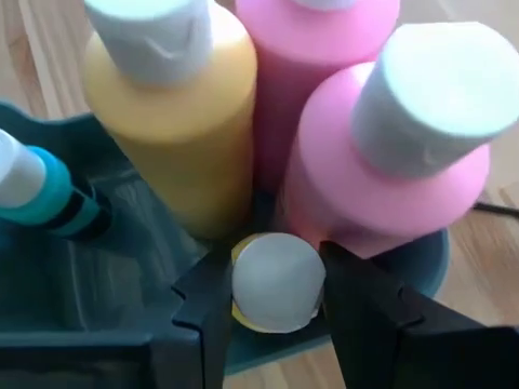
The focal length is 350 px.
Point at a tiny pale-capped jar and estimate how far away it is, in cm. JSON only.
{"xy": [271, 278], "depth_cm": 9.4}
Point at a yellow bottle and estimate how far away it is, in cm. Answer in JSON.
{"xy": [183, 119], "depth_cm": 8.8}
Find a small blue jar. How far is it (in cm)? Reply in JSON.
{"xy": [17, 177], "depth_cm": 13.3}
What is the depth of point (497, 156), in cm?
23.7
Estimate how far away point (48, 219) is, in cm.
15.9
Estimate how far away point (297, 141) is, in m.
0.093
